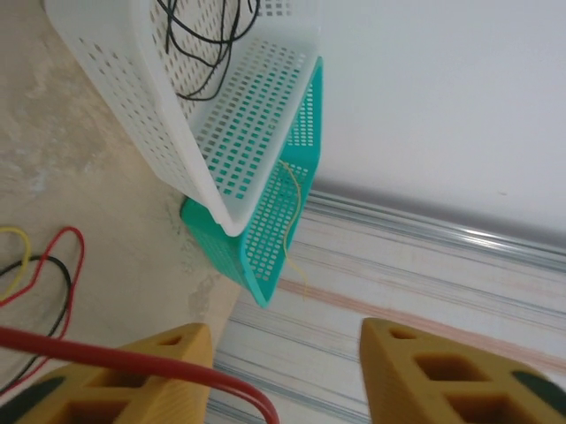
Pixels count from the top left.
| the spot at column 387, row 77 depth estimate (m) | 0.647 |
| estimated depth of the spot at column 543, row 230 (m) | 0.861 |
| measured distance the spot at column 552, row 119 to the spot at column 282, row 18 (m) | 0.510 |
| the spot at column 552, row 119 range from camera (m) | 0.607 |
| the spot at column 282, row 18 or the spot at column 395, row 60 in front | spot at column 282, row 18 |
| the spot at column 564, row 103 range from camera (m) | 0.578 |
| est. distance the spot at column 543, row 230 to the spot at column 387, row 77 (m) | 0.593 |
| sensor-to-spot at column 490, row 320 distance (m) | 0.775 |
